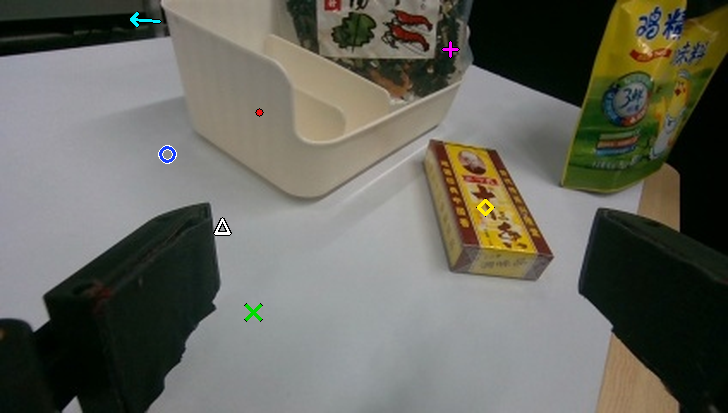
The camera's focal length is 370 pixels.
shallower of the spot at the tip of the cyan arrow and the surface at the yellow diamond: the surface at the yellow diamond
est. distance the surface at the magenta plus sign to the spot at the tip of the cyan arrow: 206.7 cm
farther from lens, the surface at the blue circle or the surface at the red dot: the surface at the blue circle
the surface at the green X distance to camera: 18.2 cm
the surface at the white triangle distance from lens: 22.1 cm
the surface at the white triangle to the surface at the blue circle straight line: 8.4 cm
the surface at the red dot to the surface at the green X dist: 11.1 cm
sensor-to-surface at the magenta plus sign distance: 32.3 cm
